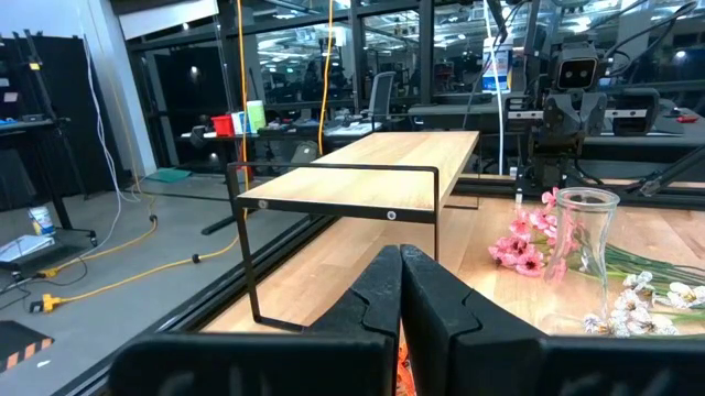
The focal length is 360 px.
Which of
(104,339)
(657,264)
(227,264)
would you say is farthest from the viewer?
(227,264)

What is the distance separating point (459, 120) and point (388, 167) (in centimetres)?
84.5

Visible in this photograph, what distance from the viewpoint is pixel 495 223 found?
1.994 ft

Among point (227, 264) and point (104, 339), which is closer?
point (104, 339)

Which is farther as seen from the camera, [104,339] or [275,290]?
[104,339]

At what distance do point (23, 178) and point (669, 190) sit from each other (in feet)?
12.68

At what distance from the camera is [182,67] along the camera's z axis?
13.374 feet

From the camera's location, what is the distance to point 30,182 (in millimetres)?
2840

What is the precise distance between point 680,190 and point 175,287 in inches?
91.23

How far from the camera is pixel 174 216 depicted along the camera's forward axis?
3307mm

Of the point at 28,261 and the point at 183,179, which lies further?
the point at 183,179

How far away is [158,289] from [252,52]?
2731 mm

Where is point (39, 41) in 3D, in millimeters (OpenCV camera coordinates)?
(-2880, -1460, 3213)

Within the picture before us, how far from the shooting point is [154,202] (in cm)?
370.6

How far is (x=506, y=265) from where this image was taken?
472 mm

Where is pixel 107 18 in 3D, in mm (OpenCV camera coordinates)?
(-2806, -2075, 3982)

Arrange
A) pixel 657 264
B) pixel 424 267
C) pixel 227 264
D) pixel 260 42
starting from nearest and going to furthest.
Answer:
pixel 424 267 → pixel 657 264 → pixel 227 264 → pixel 260 42

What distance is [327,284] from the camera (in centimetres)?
46.8

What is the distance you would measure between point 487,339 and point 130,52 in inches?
210.59

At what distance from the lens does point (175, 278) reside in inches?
88.29

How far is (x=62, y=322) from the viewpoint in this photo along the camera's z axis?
187.5cm

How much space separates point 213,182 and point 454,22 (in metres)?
3.05

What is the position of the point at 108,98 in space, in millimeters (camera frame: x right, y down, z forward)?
(-2794, -1166, 3987)
